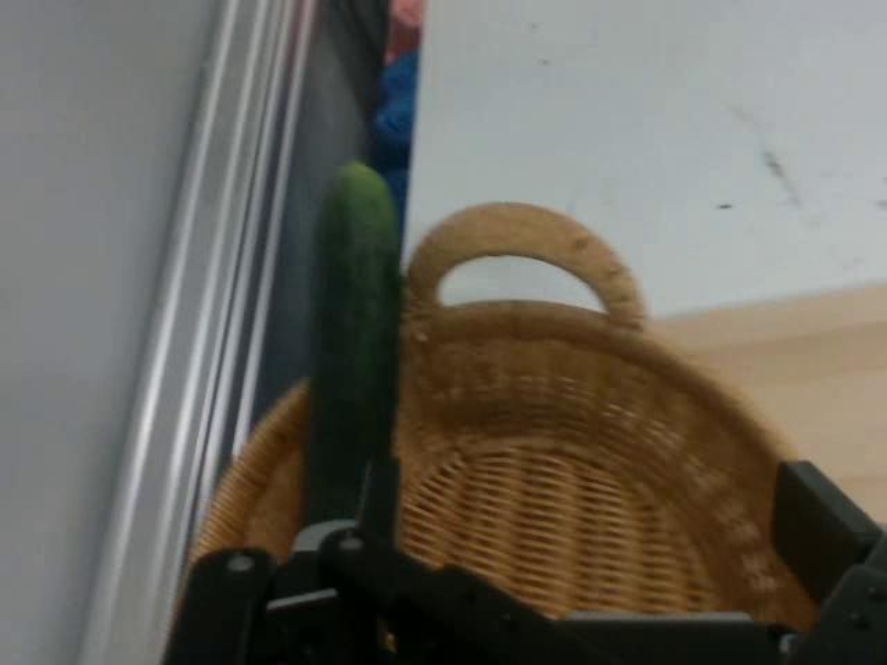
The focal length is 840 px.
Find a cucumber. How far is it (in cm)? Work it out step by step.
Pixel: (358, 241)
Endpoints: (315, 342), (397, 347)
Size in the image = √((397 − 315)² + (347 − 342)²) = 82 px
Actual size ≈ 3.4 cm
Distance from the camera = focal length × actual size / size in the image = 840 × 3.4 / 82 = 34.8 cm
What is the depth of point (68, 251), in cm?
54.5
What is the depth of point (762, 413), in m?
0.328
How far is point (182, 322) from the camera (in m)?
0.596
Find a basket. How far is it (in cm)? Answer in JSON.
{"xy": [584, 470], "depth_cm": 40.8}
